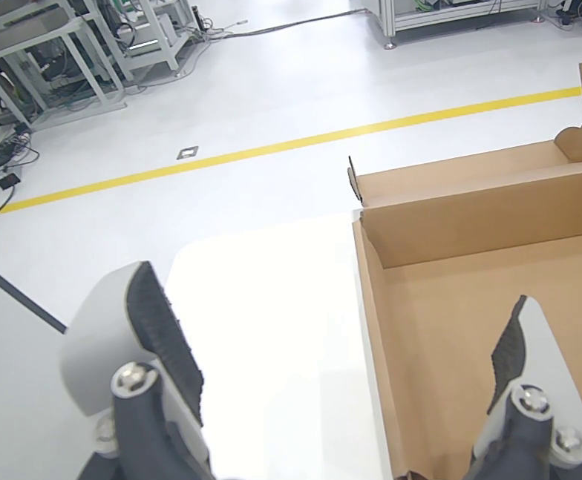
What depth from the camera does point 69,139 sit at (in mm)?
3078

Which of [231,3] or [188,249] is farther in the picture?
[231,3]

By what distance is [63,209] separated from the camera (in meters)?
2.254

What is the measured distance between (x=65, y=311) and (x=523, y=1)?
3482 millimetres

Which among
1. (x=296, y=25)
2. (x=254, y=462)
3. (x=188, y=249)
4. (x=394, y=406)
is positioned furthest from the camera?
(x=296, y=25)

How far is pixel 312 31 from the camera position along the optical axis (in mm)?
3497

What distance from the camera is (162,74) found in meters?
3.540

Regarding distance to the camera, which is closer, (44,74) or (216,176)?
(216,176)

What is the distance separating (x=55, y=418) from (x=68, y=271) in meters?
1.452

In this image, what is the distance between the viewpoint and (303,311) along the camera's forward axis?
35.1 centimetres

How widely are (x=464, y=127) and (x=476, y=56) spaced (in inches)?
36.81

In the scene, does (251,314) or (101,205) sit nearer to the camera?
(251,314)

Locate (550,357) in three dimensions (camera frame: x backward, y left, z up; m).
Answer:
(-0.084, -0.070, -0.031)

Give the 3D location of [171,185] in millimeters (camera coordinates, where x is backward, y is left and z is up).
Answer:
(-2113, 665, 298)

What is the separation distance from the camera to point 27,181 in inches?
106.57

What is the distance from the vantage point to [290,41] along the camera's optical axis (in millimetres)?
3406

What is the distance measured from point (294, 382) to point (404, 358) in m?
0.096

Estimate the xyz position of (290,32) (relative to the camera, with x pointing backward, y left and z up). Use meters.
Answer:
(-3.620, -0.002, 1.990)

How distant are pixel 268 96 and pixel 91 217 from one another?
56.00 inches

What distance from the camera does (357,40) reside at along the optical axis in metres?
3.047

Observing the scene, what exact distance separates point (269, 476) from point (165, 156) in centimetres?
238.9

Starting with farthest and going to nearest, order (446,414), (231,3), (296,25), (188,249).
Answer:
1. (231,3)
2. (296,25)
3. (188,249)
4. (446,414)

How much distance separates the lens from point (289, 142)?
2.116 metres
